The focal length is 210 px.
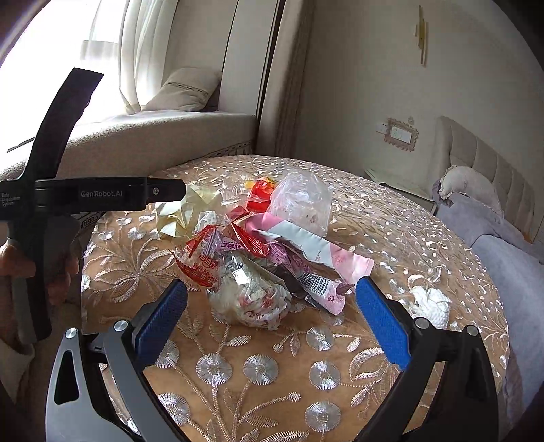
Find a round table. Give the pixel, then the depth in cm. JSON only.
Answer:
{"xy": [390, 217], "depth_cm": 39.4}

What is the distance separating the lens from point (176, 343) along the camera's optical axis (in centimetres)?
12.4

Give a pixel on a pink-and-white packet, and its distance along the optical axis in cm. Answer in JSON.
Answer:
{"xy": [316, 250], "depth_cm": 22.2}

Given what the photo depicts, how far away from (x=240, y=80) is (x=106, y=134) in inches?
36.93

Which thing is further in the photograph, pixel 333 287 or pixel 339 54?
pixel 339 54

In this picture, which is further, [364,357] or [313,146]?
[313,146]

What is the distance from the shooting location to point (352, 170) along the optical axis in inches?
56.42

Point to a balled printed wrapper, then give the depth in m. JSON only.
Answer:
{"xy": [249, 296], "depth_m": 0.128}

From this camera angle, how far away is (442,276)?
235 millimetres

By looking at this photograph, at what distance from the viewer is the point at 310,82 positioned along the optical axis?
1.189 m

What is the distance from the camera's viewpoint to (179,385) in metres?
0.096

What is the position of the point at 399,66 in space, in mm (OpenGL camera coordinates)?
(928, 1134, -965)

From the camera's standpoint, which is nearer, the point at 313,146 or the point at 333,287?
the point at 333,287

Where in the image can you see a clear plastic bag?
(301, 202)

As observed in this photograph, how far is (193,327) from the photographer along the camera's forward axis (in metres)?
0.140

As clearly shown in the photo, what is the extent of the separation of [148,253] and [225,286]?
0.121 m

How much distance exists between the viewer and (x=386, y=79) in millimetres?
1049

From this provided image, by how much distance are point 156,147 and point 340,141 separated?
4.239ft

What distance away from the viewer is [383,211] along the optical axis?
1.358 ft

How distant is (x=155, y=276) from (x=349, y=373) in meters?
0.189

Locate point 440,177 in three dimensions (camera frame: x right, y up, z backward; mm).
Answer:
(1193, 325, -1091)

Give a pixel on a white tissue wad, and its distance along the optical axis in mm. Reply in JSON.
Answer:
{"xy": [430, 305], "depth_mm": 150}
